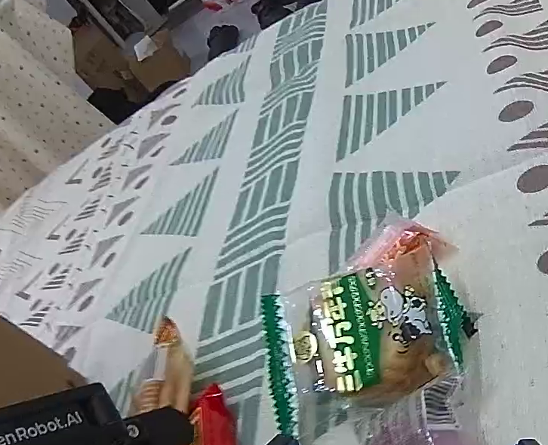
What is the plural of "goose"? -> Geese.
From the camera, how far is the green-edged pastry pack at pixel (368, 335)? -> Approximately 0.191 metres.
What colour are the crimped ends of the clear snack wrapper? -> They are green.
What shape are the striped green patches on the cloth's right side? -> Mostly triangles.
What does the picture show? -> Several packaged snacks lie on a patterned cloth, with part of a robot gripper in the lower left corner and some clutter in the background.
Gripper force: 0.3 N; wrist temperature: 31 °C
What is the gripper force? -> The gripper force is 0.3 N.
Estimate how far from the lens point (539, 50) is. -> Approximately 0.272 metres.
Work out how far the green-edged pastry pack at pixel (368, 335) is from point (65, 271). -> Approximately 0.388 metres.
